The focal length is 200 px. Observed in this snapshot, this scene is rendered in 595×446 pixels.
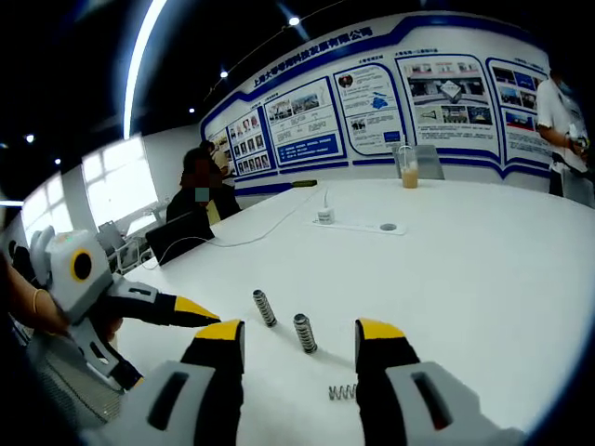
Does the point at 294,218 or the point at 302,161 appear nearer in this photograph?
the point at 294,218

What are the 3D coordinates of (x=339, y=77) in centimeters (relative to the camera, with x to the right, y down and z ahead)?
(44.9, -176.5, 172.7)

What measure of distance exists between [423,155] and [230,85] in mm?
3483

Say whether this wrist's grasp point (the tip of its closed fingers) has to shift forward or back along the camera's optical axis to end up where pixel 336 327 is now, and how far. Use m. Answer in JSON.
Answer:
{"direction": "forward", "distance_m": 0.092}

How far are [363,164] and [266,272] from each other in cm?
212.2

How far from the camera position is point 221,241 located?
594mm

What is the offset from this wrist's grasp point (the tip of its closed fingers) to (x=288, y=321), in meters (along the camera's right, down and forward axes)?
(-0.021, 0.063, 0.117)

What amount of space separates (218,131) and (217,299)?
427.0 cm

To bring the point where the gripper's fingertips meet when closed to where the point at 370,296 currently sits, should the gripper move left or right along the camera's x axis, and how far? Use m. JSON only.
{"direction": "right", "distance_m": 0.093}

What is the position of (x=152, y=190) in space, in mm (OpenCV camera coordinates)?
(-3379, -903, 3426)

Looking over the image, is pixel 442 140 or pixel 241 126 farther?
pixel 241 126

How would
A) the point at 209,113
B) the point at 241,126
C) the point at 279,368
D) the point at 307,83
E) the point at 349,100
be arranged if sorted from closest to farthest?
1. the point at 279,368
2. the point at 349,100
3. the point at 307,83
4. the point at 241,126
5. the point at 209,113

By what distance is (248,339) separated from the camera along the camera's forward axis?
0.222 m

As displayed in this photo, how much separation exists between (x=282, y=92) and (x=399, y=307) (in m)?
2.945

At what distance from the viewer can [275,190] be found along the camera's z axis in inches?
130.97

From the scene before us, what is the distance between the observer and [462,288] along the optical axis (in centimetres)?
20.0

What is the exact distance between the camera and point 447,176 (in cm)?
154.9

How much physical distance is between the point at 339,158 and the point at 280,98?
4.190 ft

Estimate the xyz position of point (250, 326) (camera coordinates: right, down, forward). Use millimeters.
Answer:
(-71, 137, 245)

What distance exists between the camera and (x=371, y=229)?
44.3cm

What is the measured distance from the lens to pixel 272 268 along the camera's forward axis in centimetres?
38.1

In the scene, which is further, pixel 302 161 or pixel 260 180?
pixel 260 180

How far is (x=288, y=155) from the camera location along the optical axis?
277.6 centimetres

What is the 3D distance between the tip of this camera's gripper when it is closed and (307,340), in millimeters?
81

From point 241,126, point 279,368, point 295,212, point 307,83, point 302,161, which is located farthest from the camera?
point 241,126

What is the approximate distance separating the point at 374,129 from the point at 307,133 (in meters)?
0.929

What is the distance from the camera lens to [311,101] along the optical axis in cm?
211.0
